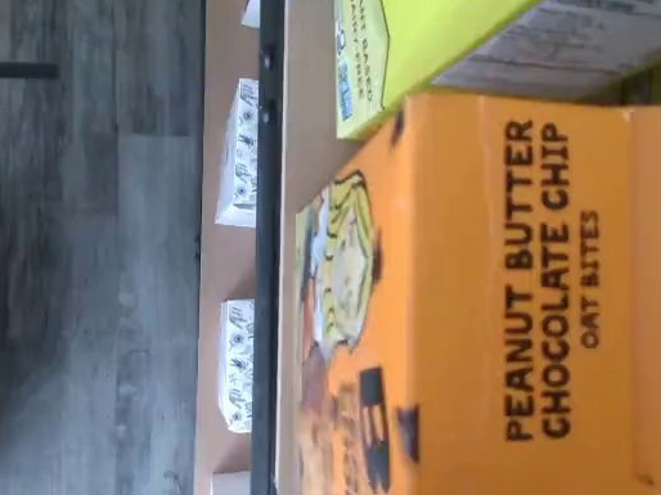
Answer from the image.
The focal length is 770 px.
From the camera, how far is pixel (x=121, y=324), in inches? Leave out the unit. 37.0
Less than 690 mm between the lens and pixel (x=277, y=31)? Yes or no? yes
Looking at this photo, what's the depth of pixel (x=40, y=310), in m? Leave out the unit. 0.923
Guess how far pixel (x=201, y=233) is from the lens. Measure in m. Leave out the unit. 0.973
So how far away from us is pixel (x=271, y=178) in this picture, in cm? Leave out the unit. 28.7
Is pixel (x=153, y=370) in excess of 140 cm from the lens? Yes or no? no
